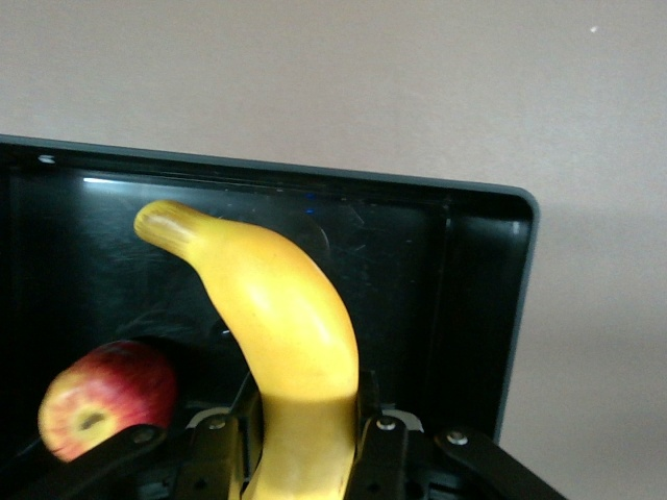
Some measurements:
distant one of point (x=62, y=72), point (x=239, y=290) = point (x=62, y=72)
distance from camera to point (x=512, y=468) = 9.8cm
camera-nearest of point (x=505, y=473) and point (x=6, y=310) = point (x=505, y=473)
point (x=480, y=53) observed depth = 26.9cm
